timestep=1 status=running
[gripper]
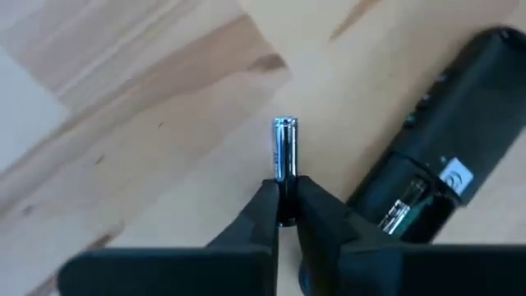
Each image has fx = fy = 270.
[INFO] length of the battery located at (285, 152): 39 mm
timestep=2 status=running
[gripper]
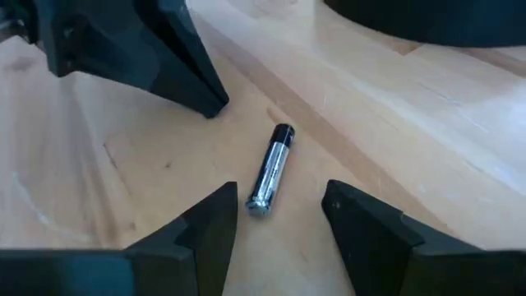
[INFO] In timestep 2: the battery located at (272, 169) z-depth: 111 mm
